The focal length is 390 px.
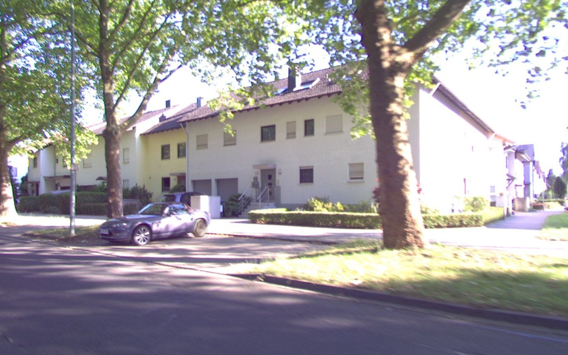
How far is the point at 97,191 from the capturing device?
32.2m

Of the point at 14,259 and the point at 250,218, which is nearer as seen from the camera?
the point at 14,259

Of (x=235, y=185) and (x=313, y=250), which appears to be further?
(x=235, y=185)

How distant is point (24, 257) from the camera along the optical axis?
962cm

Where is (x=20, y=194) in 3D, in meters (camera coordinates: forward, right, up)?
(42.95, -30.31, -1.88)

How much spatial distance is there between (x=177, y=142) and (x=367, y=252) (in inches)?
1046

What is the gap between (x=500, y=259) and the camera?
25.2 ft

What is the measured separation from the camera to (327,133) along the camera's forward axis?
73.5 feet

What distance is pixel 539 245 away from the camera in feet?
35.3

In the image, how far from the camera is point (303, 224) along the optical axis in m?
16.9

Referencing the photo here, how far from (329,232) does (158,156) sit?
22.9 meters

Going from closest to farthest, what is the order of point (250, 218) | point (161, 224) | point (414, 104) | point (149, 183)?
point (161, 224), point (414, 104), point (250, 218), point (149, 183)

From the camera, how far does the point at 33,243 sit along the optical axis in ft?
41.7

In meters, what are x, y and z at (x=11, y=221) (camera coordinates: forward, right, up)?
(20.29, -14.85, -2.33)

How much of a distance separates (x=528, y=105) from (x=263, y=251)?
24.6 feet

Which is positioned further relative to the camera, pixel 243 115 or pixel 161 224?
pixel 243 115

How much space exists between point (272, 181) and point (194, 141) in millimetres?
7736

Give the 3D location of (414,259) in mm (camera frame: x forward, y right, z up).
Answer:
(7198, 2346, -1443)

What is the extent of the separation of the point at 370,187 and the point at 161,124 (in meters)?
21.7

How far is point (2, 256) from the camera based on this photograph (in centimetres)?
980

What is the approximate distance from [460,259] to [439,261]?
56 cm

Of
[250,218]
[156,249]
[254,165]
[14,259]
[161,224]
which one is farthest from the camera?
[254,165]

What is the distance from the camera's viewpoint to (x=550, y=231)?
45.7ft
